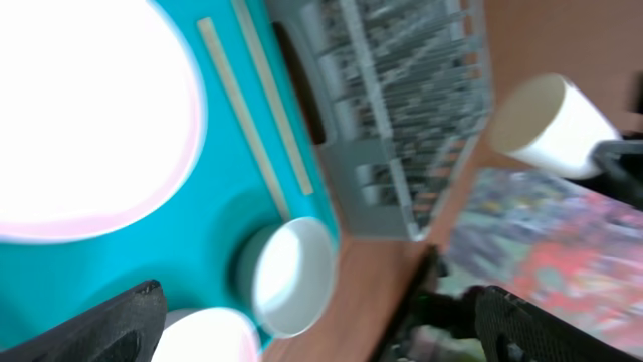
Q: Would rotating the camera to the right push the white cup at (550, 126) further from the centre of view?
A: No
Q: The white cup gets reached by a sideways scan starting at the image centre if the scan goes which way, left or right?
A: Right
